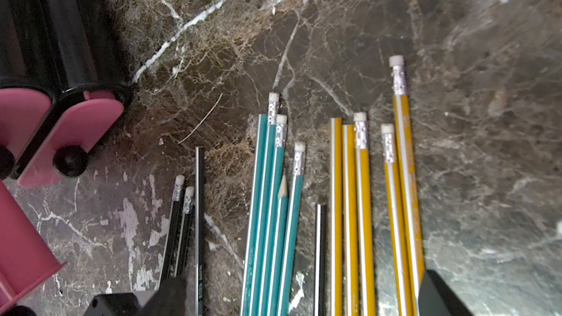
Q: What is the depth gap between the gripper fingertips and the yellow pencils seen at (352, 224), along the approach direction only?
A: 7.6 cm
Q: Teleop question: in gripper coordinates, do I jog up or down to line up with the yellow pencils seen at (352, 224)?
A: down
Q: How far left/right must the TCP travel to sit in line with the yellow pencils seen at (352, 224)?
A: right by 3.5 cm
